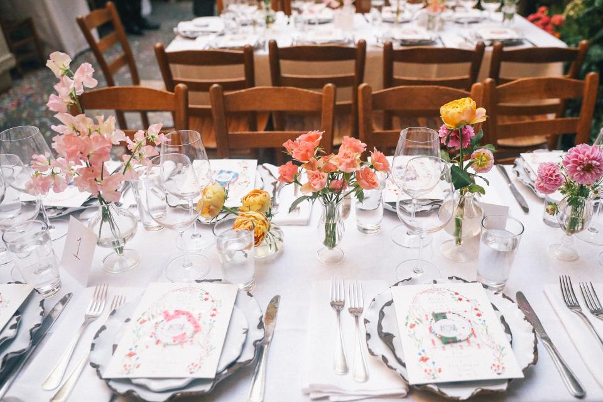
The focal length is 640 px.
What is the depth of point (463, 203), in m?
0.93
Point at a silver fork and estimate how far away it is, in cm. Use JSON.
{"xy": [71, 347], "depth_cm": 77.9}
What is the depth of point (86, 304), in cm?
85.2
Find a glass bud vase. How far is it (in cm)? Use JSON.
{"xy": [115, 237], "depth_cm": 92.5}
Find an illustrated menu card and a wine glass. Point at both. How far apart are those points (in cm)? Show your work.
Illustrated menu card: at (174, 331), depth: about 77.6 cm
Wine glass: at (178, 211), depth: about 88.6 cm
Offset across the image: about 14.6 cm
Depth offset = 88.6 - 77.6 = 11.0 cm
Straight-line distance = sqrt(offset across the image^2 + depth offset^2) = sqrt(14.6^2 + 11.0^2) = 18.3 cm
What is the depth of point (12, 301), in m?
0.83
